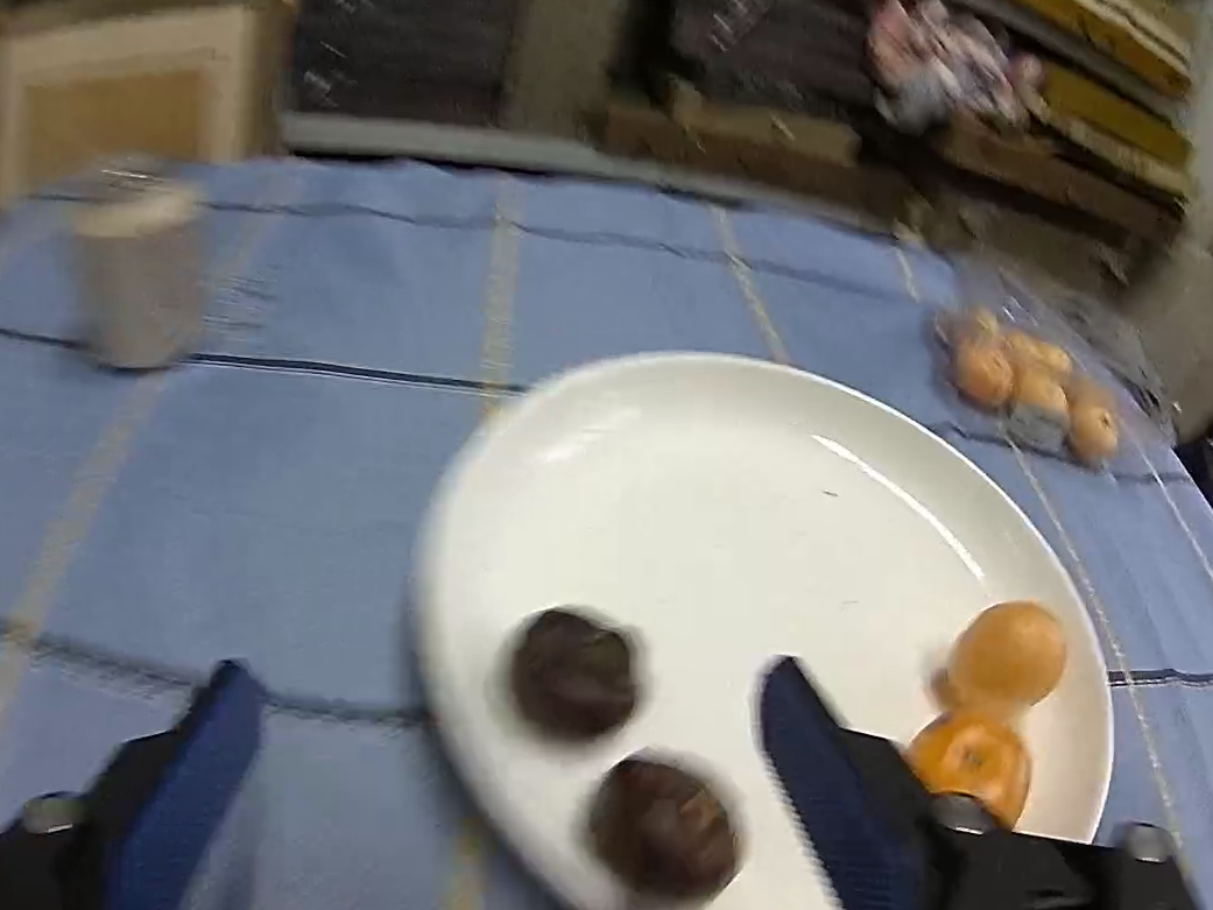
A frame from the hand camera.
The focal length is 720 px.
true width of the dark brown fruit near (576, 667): 0.03m
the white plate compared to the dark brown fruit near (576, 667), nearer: the dark brown fruit
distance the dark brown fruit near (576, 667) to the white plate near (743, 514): 0.12m
